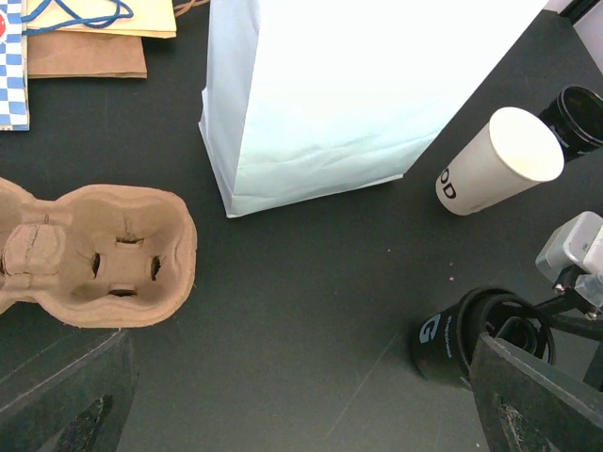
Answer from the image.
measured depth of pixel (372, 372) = 13.6 inches
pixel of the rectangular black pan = not in frame
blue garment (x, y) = not in view
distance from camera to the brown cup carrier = 11.8 inches
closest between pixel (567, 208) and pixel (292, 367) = pixel (292, 367)
